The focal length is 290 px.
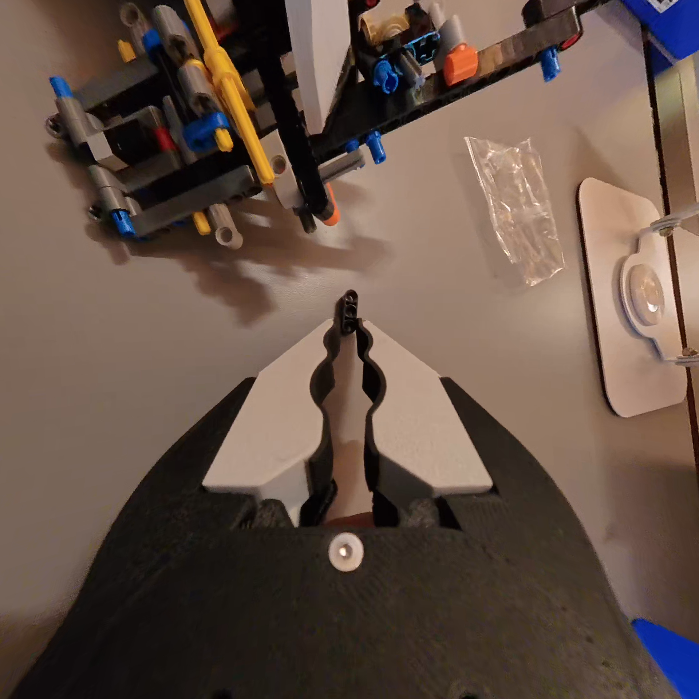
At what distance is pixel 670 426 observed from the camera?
12.03 inches

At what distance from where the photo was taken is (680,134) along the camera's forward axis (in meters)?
0.41

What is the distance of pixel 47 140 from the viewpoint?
0.365 feet

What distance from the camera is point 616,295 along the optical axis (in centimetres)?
27.8

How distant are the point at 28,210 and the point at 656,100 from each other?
0.65m

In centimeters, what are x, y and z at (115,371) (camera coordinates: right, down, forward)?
(-9.0, 0.9, 11.3)

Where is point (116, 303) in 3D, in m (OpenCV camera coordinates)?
(-0.092, -0.018, 0.116)

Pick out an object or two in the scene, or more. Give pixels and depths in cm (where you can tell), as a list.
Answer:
- crumpled clear plastic bag (518, 212)
- beige table (113, 378): 11.3 cm
- assembly (212, 125): 9.0 cm
- clear stand (624, 302)

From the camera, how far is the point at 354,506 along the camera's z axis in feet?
0.49

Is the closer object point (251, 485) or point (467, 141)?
point (251, 485)

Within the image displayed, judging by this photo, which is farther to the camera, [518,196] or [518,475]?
[518,196]

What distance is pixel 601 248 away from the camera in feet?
0.90

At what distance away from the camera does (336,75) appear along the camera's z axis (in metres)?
0.10

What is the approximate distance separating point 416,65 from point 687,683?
0.38 meters

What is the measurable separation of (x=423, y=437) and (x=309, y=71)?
115 millimetres

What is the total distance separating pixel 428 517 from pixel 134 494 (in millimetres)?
61

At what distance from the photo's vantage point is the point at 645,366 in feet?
0.95
